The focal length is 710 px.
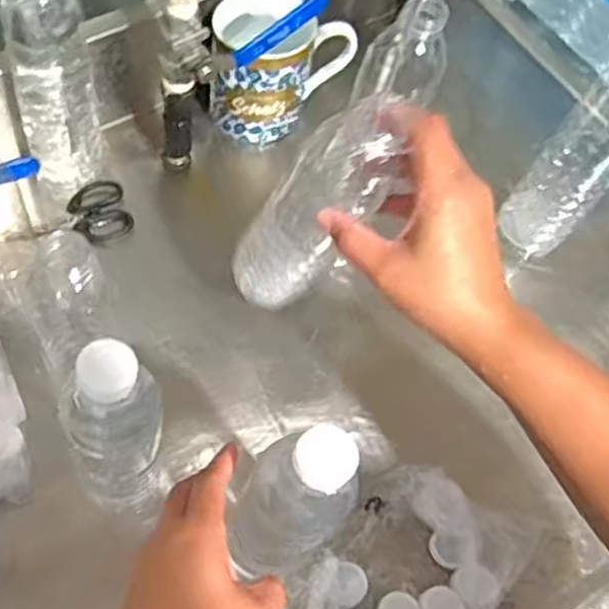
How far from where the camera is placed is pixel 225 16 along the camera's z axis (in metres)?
0.682

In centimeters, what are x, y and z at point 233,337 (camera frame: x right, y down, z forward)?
(-6.4, 3.2, 61.3)

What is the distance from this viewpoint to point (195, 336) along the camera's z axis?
60.7 cm

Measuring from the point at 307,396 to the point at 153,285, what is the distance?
17.0 centimetres

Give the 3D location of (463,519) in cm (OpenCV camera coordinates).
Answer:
(11.7, 16.7, 55.4)

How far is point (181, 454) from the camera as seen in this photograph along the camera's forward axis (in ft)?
1.787

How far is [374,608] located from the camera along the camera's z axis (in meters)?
0.511

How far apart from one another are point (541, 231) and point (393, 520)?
0.293 meters

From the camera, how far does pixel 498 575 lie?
1.753ft

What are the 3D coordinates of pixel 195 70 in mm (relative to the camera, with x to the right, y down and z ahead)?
(-91, -179, 581)

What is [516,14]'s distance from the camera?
88.6cm

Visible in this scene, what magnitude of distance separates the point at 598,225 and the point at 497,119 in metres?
0.257

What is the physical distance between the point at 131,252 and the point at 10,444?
22.0cm

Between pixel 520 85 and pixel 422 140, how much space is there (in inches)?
20.91

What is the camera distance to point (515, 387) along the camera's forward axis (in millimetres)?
417

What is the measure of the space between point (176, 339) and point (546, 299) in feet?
1.118

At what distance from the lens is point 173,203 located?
2.338ft

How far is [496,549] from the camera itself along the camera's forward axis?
1.791 feet
